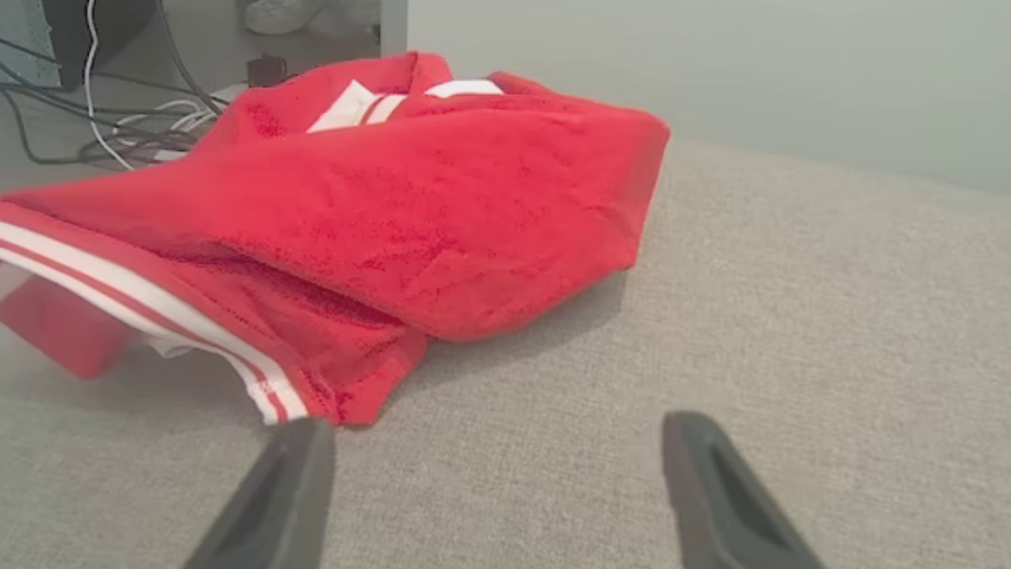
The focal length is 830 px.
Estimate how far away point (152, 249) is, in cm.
26.3
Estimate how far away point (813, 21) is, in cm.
75.3
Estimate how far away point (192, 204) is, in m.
0.261
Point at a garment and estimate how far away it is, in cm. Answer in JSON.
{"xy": [381, 216], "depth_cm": 27.8}
